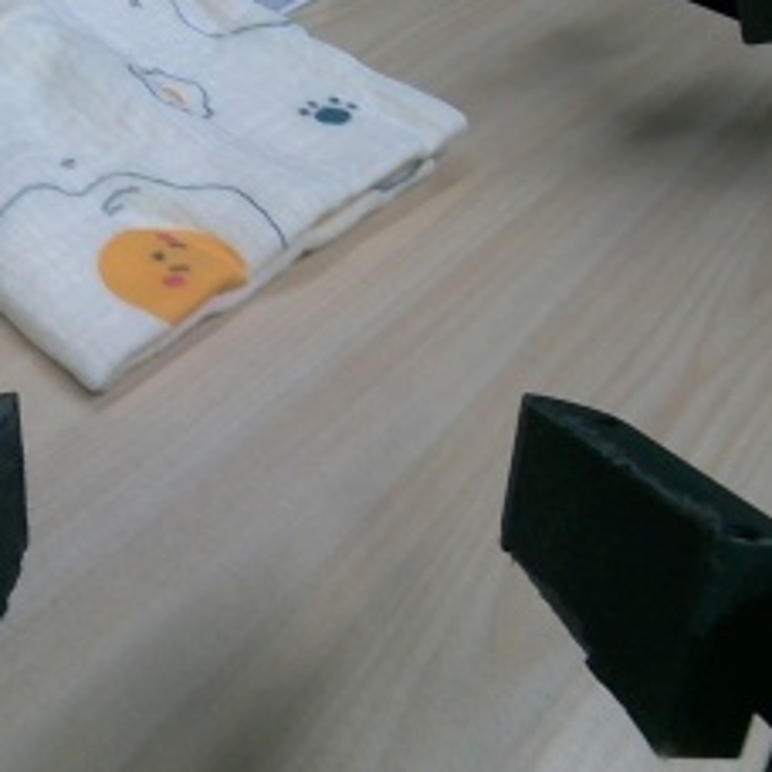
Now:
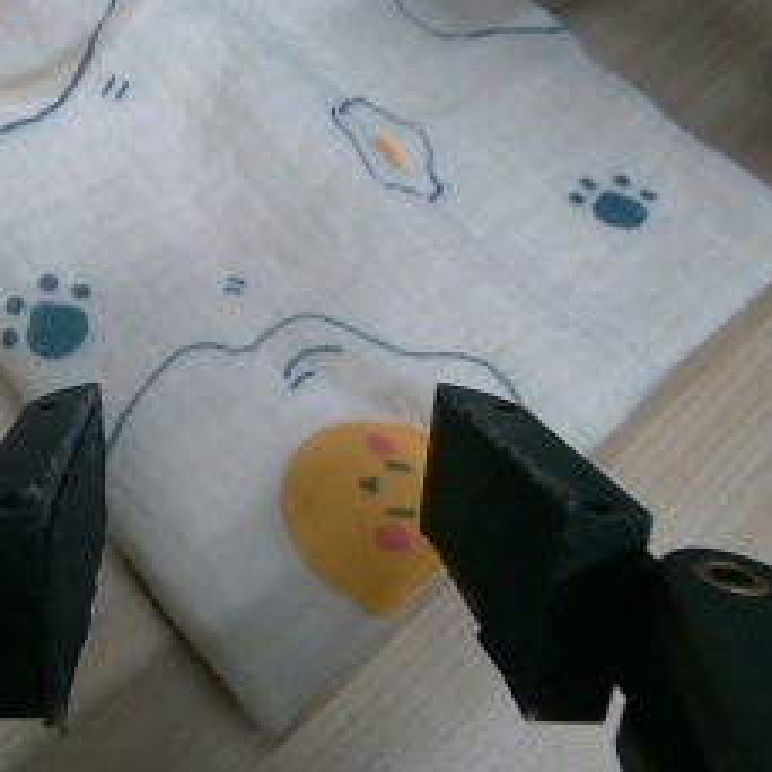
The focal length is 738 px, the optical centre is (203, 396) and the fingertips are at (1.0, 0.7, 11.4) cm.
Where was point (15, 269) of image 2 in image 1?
out of view
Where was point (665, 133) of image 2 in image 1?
[362, 73]
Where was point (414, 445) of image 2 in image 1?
[187, 237]
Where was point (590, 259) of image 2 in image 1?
[312, 141]
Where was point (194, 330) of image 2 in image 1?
[40, 179]
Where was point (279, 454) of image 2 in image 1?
[98, 241]
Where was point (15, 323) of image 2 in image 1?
out of view
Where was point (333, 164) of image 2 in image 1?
[130, 92]
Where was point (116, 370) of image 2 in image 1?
out of view
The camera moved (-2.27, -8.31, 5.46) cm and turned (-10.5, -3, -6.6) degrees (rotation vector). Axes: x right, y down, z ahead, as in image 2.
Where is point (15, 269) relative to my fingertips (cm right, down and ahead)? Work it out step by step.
Match in image 1: out of view, so can't triangulate
Depth ≈ 12.9 cm
Right of the camera = (x - centre x) · depth / focal length = (15 - 203) · 12.9 / 738 = -3.3 cm
Down from the camera = (y - centre y) · depth / focal length = (269 - 396) · 12.9 / 738 = -2.2 cm
Offset = (right, down, depth) - fingertips = (-3.3, -2.2, 12.9) - (1.0, 0.7, 11.4) = (-4.3, -2.9, 1.5) cm
Would the fingertips close on that exact spot? no
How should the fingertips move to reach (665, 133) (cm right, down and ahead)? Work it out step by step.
Match in image 1: (362, 73)
Lens distortion: small
Without the rotation = (362, 73) rotated by (10.5, 3, 6.6) degrees = (471, -84)
Parallax in y = -84 - 133 = -217 px
Pixels from centre = -84 - 396 = -480 px
Depth = (focal length · move down - pixels from centre · move ahead) / parallax = (738 · (-8.31) - (-480) · 5.46) / (-217) = (-6132.78 - (-2620.8)) / (-217) = -3511.98 / (-217) = 16.2 cm
Right of the camera ≈ 10.3 cm
Down from the camera ≈ -5.8 cm
Offset = (right, down, depth) - fingertips = (10.3, -5.8, 16.2) - (1.0, 0.7, 11.4) = (9.3, -6.5, 4.8) cm
Would the fingertips close on that exact spot? no
